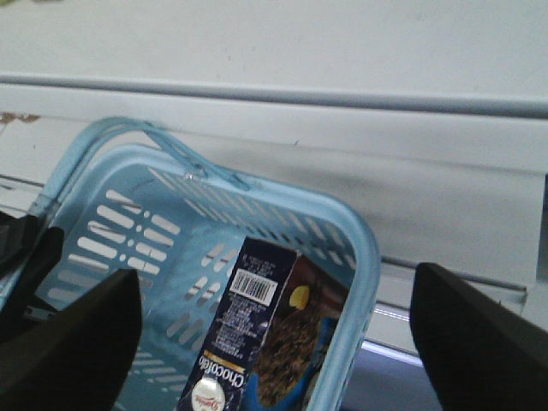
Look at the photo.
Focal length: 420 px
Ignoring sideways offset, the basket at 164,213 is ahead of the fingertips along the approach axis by 0.31 meters.
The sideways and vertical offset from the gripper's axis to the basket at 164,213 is 0.11 meters to the left and 0.11 meters down.
